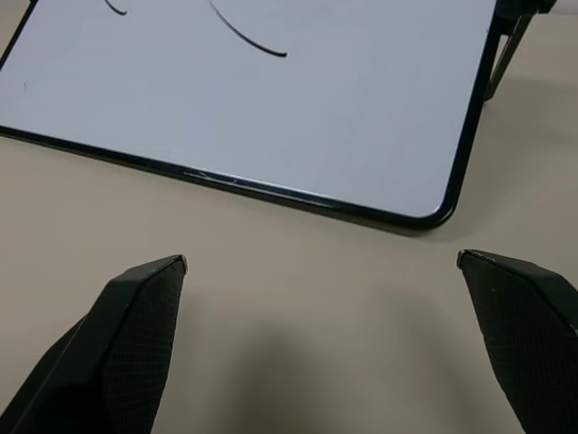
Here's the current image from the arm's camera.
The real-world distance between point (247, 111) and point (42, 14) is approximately 6.5 in.
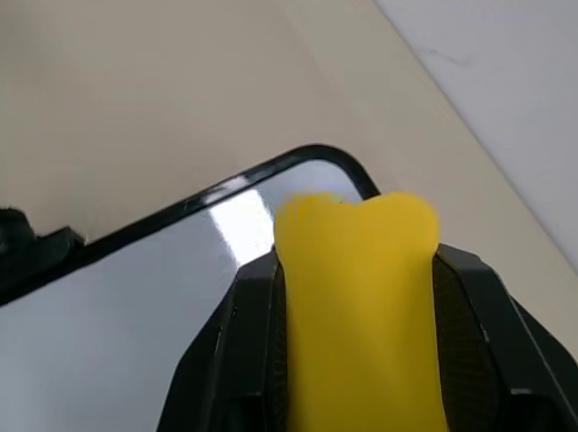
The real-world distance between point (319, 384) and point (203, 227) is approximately 2.3 in.
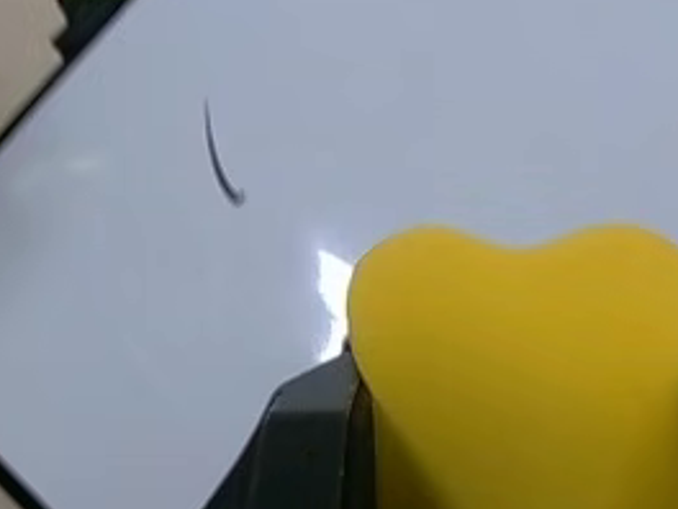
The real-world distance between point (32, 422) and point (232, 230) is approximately 2.6 in.
